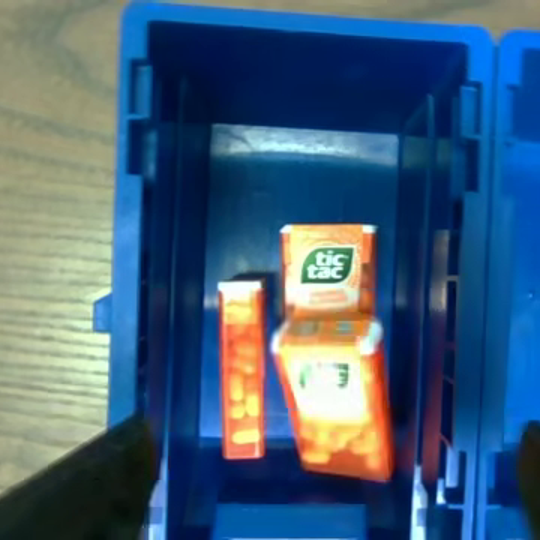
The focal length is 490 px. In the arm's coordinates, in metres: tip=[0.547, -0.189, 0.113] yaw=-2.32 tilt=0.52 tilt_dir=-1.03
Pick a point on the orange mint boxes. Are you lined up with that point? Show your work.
Orange mint boxes: at (335, 428)
Spot straight below the gripper: (306, 380)
Gap right in the image ≈ 0.011 m
Gap up in the image ≈ -0.020 m
Image right, in the arm's axes = (cos(yaw), sin(yaw)) = (cos(-2.32), sin(-2.32)) = (-0.681, -0.732)
Image up, in the arm's axes = (-sin(yaw), cos(yaw)) = (0.732, -0.681)
Move = gap right × image right + gap up × image up = 0.011 × (-0.681, -0.732) + (-0.020) × (0.732, -0.681) = (-0.022, 0.006) m
New position = tip + move = (0.547, -0.189) + (-0.022, 0.006) = (0.525, -0.183) m
Length of the move = √((-0.022)² + 0.006²) = 0.023 m
Lined up (within 0.02 m)? 0.023 ≥ 0.02, so no
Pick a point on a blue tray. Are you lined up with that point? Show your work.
Blue tray: at (305, 30)
Spot straight below the gripper: (306, 380)
Gap right in the image ≈ -0.004 m
Gap up in the image ≈ 0.100 m
Image right, in the arm's axes = (cos(yaw), sin(yaw)) = (cos(-2.32), sin(-2.32)) = (-0.681, -0.732)
Image up, in the arm's axes = (-sin(yaw), cos(yaw)) = (0.732, -0.681)
Move = gap right × image right + gap up × image up = -0.004 × (-0.681, -0.732) + 0.100 × (0.732, -0.681) = (0.076, -0.065) m
New position = tip + move = (0.547, -0.189) + (0.076, -0.065) = (0.623, -0.254) m
Length of the move = √(0.076² + (-0.065)²) = 0.100 m
Lined up (within 0.02 m)? 0.100 ≥ 0.02, so no
